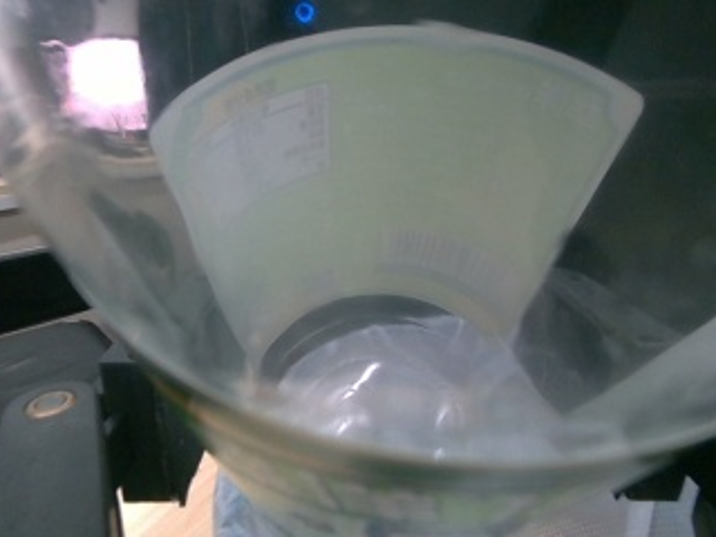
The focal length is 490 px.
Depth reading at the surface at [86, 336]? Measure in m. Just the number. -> 1.176
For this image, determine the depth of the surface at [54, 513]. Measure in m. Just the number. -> 0.048
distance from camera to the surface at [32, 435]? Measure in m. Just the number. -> 0.058
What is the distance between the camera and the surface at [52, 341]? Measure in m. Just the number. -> 1.144
